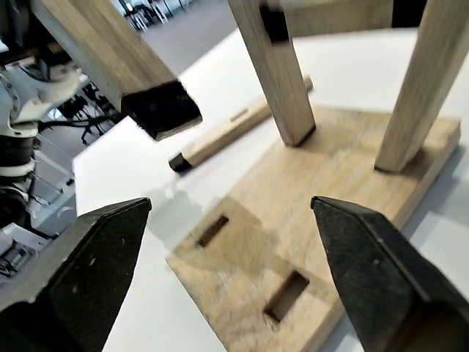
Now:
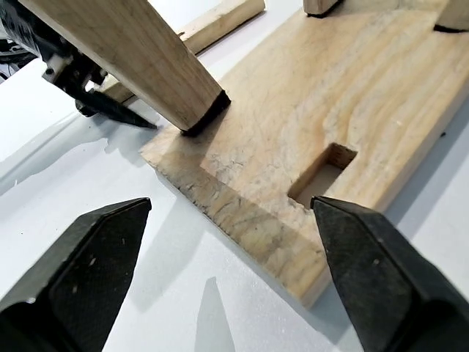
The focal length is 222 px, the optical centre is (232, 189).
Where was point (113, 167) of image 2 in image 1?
[197, 211]
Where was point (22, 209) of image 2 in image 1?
hidden
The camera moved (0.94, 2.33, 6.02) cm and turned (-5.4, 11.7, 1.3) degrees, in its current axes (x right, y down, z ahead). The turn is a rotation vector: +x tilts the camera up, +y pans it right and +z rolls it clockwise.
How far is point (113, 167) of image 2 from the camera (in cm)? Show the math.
Match in image 1: (197, 211)
Lens distortion: small
With the camera's turn undone = (197, 211) rotated by (5.4, -11.7, -1.3) degrees = (149, 192)
Disparity in x = 149 − 113 = 36 px
Pixels from centre = 149 − 232 = -83 px
Depth = (focal length × move right − pixels from centre × move ahead) / disparity = (222 × 0.94 − (-83) × 6.02) / 36 = (208.68 − (-499.66)) / 36 = 708.34 / 36 = 19.7 cm
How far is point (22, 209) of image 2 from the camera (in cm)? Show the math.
Match in image 1: hidden, so can't triangulate
Depth ≈ 21.7 cm
